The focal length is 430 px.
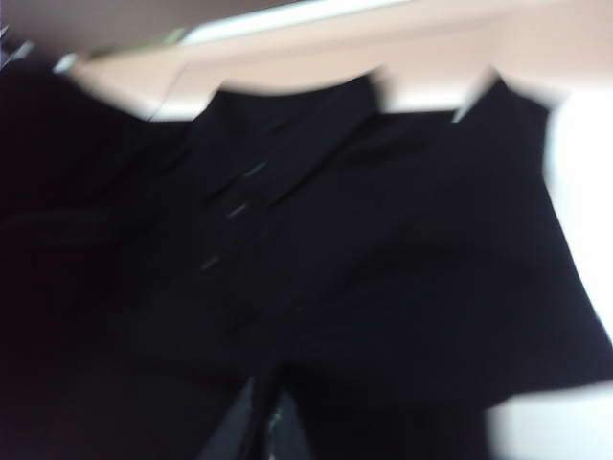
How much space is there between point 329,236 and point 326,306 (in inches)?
1.94

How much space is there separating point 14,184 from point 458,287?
0.354 m

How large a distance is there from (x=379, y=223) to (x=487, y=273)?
0.239 feet

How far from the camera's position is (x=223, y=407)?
0.833 feet

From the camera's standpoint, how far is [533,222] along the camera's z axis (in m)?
0.231

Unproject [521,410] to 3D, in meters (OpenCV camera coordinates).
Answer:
(0.092, 0.080, 0.192)

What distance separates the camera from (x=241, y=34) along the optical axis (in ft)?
1.656

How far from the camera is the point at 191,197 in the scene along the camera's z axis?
0.394 meters

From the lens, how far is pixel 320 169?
332 millimetres

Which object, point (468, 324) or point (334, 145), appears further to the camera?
point (334, 145)

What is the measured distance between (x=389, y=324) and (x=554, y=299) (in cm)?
8.2

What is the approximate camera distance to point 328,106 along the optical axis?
1.197 feet

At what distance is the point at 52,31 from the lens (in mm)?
628

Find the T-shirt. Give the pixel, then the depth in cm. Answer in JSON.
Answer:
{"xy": [383, 249], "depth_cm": 26.6}

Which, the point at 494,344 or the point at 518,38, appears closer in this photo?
the point at 494,344

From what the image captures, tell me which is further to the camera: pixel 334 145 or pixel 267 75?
pixel 267 75

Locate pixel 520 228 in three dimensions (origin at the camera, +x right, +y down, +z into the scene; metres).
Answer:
(0.111, 0.000, 0.232)

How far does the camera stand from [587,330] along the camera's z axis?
0.637ft
